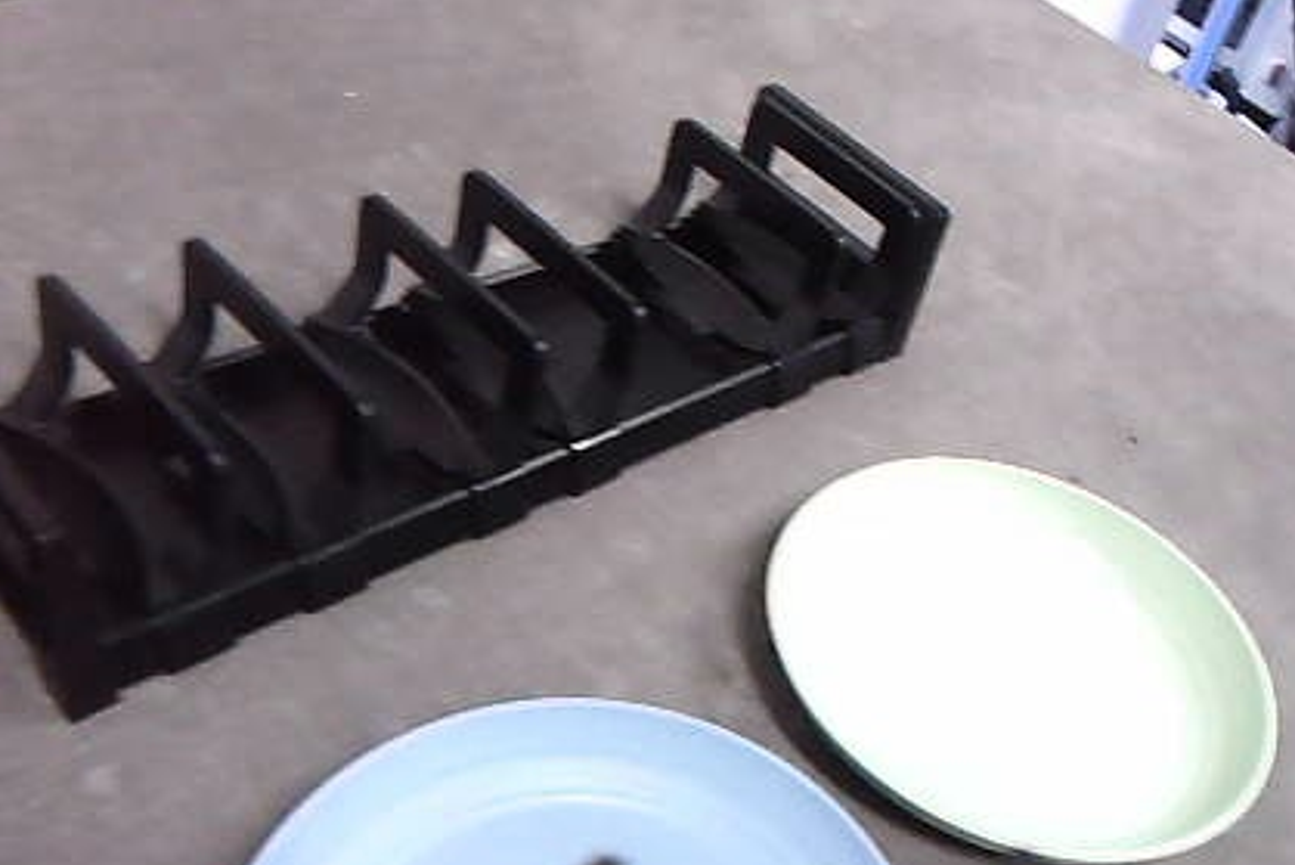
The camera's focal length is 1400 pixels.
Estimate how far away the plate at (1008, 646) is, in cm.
52.2
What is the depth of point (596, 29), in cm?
82.6
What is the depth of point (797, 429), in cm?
62.0
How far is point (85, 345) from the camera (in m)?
0.443
